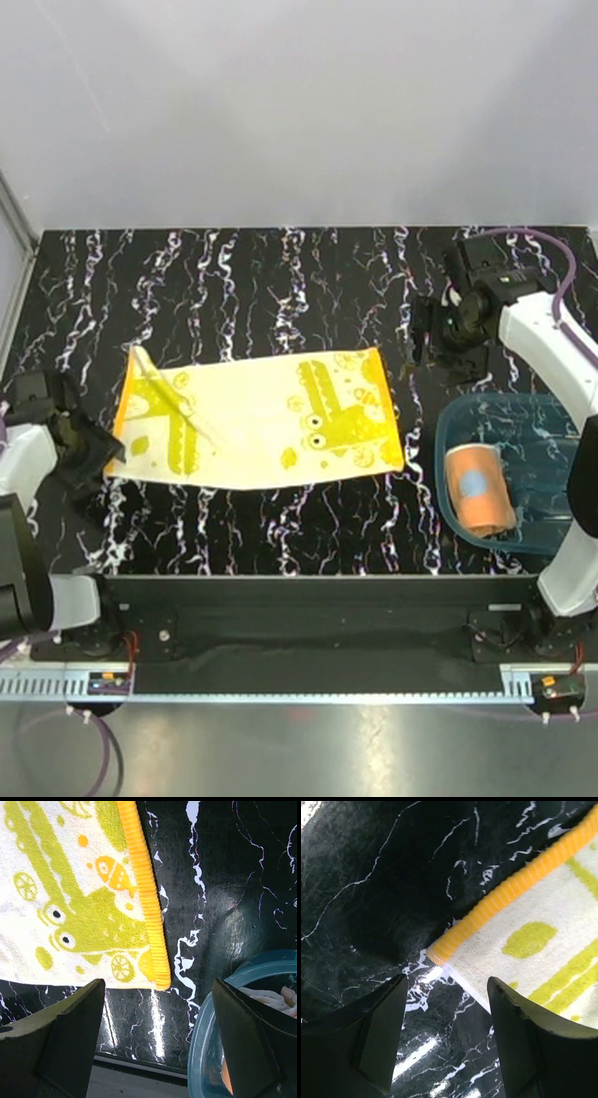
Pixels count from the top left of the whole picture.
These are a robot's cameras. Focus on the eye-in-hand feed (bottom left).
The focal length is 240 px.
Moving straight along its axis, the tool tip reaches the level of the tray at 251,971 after 2.0 centimetres.
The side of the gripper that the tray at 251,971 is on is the right.
